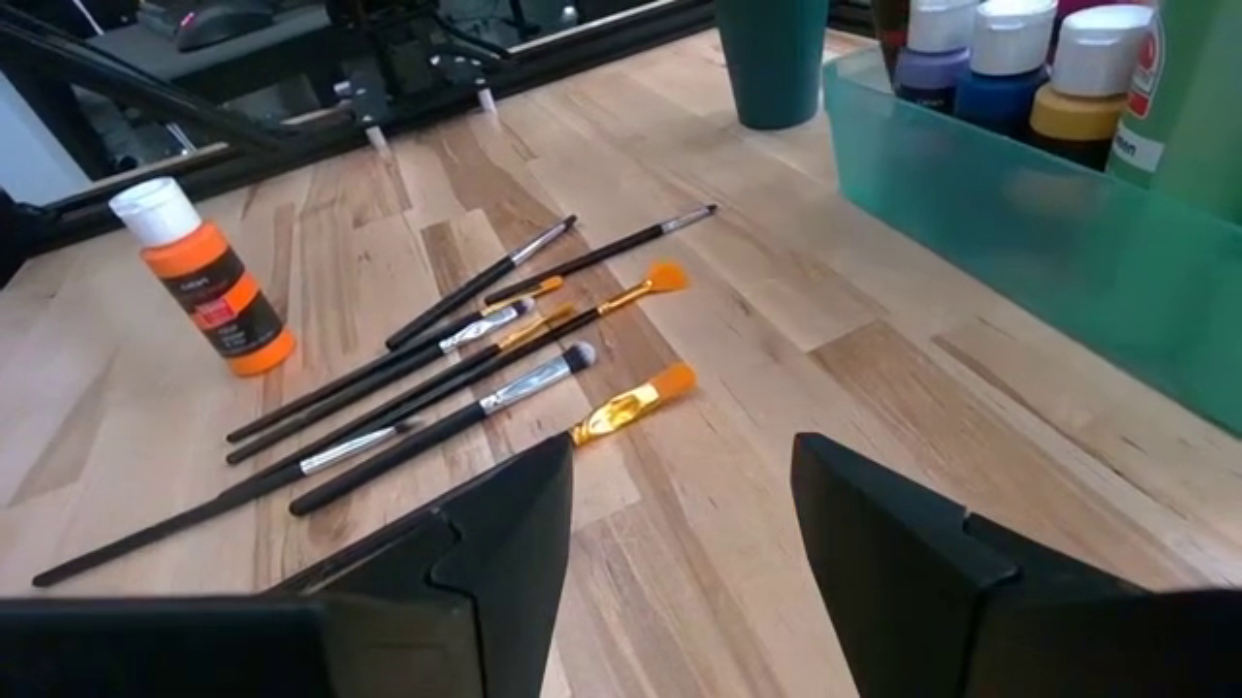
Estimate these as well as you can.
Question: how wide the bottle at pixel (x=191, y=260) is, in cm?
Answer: 3.2 cm

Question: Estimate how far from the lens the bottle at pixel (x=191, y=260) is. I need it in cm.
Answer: Close to 28.6 cm.

